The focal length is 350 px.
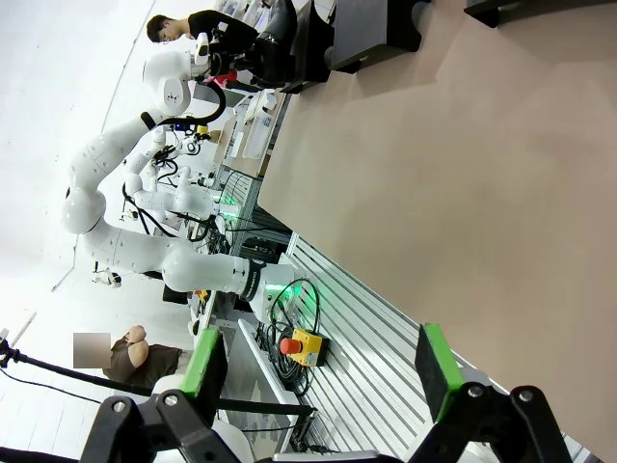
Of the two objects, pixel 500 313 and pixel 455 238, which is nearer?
pixel 500 313

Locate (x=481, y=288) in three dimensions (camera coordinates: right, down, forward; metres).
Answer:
(0.171, 0.050, 0.316)

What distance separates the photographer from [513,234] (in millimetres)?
295

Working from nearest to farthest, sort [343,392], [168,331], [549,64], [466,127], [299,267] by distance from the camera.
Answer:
[549,64]
[466,127]
[343,392]
[299,267]
[168,331]

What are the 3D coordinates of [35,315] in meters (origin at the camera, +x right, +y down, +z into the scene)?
(-2.956, 0.834, 2.873)

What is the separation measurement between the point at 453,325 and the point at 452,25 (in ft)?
1.422

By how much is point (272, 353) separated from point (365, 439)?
0.491 meters

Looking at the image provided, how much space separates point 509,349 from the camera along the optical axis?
0.266 meters

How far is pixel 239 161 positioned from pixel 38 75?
158.99 inches

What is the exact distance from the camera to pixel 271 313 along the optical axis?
3.253 ft

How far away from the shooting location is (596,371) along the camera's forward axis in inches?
7.27

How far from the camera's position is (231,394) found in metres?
1.142

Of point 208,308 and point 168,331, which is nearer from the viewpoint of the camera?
point 208,308

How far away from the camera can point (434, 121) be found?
17.36 inches

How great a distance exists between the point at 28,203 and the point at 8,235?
2.025 ft

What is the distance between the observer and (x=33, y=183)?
3841mm

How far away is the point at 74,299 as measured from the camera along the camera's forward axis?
3.461m

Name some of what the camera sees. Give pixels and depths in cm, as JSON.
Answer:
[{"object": "red button", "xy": [290, 343], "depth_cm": 77.5}]
